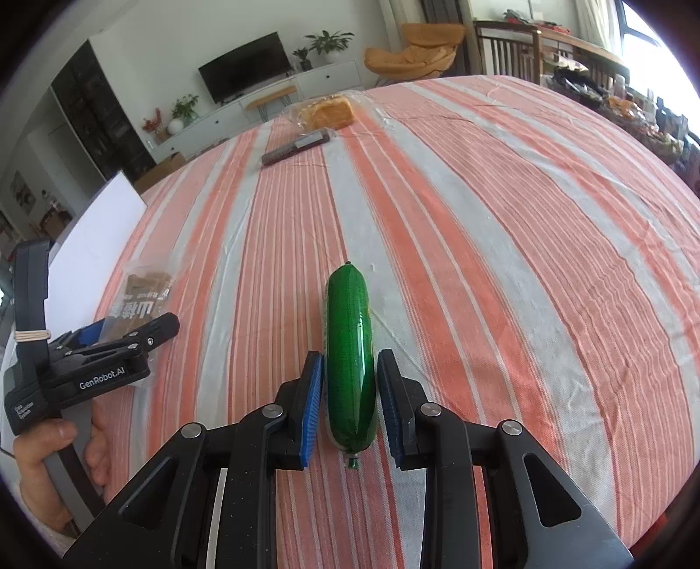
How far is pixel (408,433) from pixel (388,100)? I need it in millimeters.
~479 mm
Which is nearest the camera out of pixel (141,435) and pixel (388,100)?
Pixel (141,435)
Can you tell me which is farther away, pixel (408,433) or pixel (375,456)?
Pixel (375,456)
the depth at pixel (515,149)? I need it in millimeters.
~209 mm
